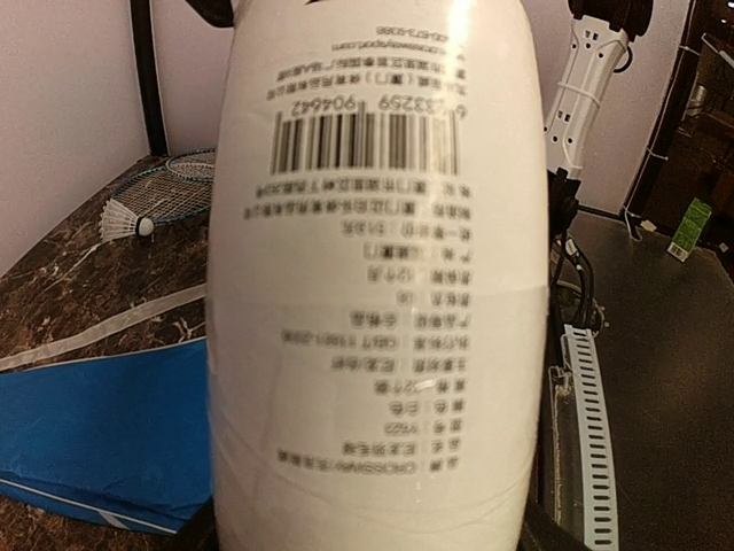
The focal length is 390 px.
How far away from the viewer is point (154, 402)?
1.033 ft

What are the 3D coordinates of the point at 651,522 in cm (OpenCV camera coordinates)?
(27.3, 22.8, 24.2)

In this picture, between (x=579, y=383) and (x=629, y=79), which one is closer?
(x=579, y=383)

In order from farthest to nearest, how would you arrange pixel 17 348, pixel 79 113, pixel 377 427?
pixel 79 113 > pixel 17 348 > pixel 377 427

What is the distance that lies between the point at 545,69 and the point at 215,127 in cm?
66.4

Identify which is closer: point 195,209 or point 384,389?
point 384,389

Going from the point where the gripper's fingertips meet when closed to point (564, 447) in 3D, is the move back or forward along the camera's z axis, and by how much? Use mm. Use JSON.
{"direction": "forward", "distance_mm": 221}

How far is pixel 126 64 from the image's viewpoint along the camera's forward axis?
639mm

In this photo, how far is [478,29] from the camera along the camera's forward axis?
0.153ft

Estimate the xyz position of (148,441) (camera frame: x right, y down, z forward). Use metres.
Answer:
(-0.179, 0.141, 0.285)

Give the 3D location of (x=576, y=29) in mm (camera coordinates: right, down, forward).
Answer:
(248, -280, 337)

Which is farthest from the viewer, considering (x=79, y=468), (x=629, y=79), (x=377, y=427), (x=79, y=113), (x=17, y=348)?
(x=79, y=113)

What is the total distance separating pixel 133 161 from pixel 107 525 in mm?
755

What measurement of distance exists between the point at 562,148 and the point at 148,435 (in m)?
0.515

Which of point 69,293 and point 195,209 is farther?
point 195,209

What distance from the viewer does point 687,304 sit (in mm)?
469

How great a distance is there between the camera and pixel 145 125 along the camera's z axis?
755 millimetres

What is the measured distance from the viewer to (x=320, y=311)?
43mm

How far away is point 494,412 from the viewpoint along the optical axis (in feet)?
0.153

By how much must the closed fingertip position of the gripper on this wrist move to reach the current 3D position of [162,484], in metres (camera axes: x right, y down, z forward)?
(-0.158, 0.112, 0.165)

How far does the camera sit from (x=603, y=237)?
594 millimetres

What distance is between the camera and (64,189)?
22.58 inches

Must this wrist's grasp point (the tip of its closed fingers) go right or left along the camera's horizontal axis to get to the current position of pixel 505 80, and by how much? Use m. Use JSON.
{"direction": "right", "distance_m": 0.018}

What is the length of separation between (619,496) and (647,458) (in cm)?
5.9

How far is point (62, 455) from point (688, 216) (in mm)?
928

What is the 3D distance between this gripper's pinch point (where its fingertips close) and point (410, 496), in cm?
5.6

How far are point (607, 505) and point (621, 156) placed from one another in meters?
0.603
